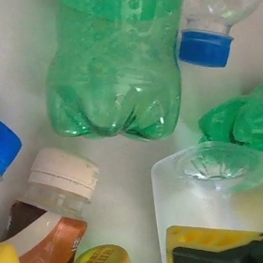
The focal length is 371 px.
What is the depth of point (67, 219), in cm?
16.8
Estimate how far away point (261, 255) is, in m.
0.130
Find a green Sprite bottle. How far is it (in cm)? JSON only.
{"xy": [117, 23], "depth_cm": 15.2}
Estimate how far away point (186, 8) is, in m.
0.216
